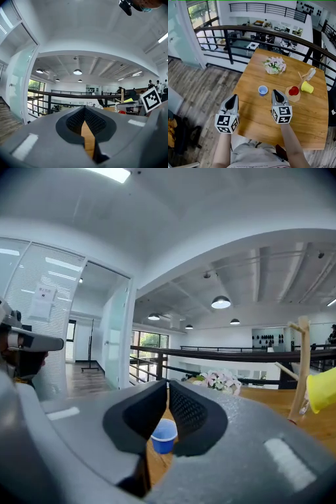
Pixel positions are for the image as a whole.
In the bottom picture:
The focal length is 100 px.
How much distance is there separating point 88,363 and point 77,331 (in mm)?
1415

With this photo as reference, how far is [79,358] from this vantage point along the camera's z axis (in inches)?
129.10

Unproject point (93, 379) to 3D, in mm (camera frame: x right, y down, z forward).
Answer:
(-1969, 1156, 2160)

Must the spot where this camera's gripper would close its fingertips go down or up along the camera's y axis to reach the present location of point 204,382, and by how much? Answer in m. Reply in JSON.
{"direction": "down", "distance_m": 0.142}

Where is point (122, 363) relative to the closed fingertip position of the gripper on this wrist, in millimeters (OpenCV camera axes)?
(-788, 430, 1506)

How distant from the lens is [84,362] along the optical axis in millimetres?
3420

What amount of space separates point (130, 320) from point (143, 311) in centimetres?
368.3

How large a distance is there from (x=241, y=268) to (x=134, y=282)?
141.14 inches

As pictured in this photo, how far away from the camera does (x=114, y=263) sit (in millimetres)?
1470

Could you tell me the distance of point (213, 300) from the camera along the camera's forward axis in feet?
7.764

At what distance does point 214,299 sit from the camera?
233.2cm

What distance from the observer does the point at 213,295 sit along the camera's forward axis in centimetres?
438.4

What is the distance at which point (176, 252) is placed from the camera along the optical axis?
4.134 ft

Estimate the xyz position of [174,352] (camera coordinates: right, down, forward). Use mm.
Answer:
(83, 203, 1186)

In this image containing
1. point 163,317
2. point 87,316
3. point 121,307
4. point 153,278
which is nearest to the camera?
point 153,278

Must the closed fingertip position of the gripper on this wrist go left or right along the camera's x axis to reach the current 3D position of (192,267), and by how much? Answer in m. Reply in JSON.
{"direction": "right", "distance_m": 0.350}

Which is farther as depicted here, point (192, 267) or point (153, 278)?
point (153, 278)

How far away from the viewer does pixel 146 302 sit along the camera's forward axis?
5.136m

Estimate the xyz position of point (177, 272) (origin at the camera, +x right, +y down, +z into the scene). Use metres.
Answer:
(0.146, -0.968, 1.348)

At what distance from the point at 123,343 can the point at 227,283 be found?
14.634 feet

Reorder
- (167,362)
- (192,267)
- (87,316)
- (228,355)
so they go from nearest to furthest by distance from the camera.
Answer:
(228,355) < (192,267) < (87,316) < (167,362)

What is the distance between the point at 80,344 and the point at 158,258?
4324 mm

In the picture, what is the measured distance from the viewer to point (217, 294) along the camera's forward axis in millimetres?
4287

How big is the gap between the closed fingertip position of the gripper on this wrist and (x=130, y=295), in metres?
1.963

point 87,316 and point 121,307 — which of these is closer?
point 121,307

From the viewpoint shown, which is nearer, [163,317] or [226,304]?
[226,304]

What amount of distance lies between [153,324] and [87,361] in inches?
154.07
